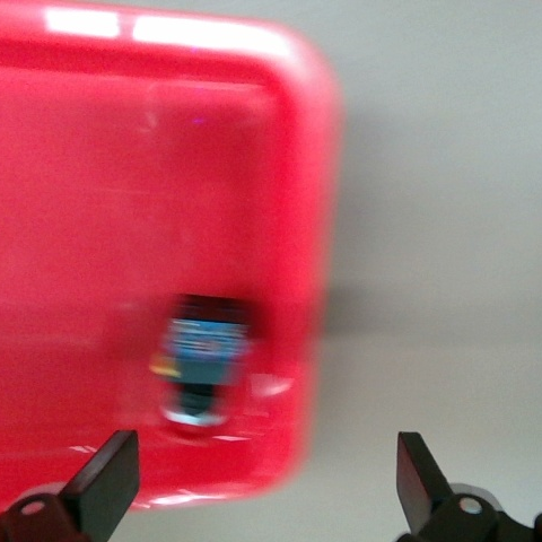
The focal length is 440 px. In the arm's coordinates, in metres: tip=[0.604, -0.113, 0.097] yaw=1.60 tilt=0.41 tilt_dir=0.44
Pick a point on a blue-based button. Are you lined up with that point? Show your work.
Blue-based button: at (204, 361)
Spot straight below the gripper: (248, 308)
Gap right in the image ≈ -0.025 m
Gap up in the image ≈ -0.011 m
Image right, in the arm's axes = (cos(yaw), sin(yaw)) = (cos(1.60), sin(1.60)) = (-0.029, 1.000)
Image up, in the arm's axes = (-sin(yaw), cos(yaw)) = (-1.000, -0.029)
Move = gap right × image right + gap up × image up = -0.025 × (-0.029, 1.000) + (-0.011) × (-1.000, -0.029) = (0.012, -0.025) m
New position = tip + move = (0.604, -0.113) + (0.012, -0.025) = (0.616, -0.138) m
Length of the move = √(0.012² + (-0.025)²) = 0.028 m
Lined up (within 0.02 m)? 0.028 ≥ 0.02, so no
